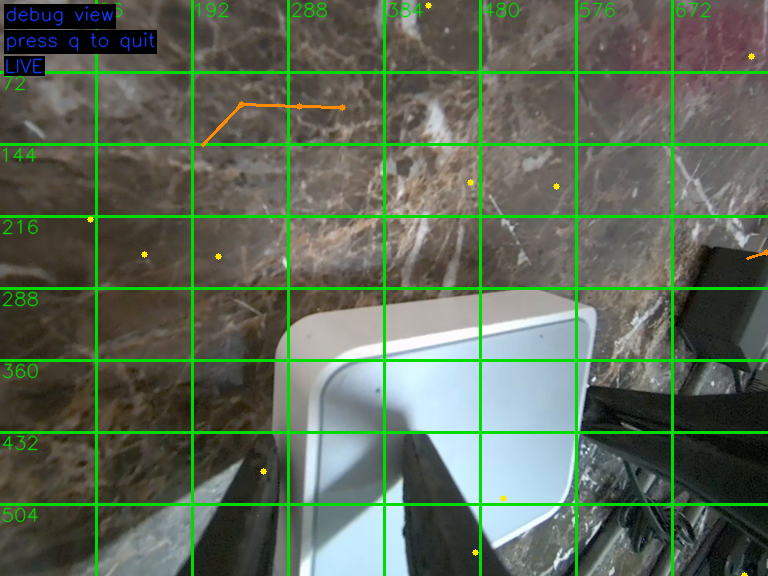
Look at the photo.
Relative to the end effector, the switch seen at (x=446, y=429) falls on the right.
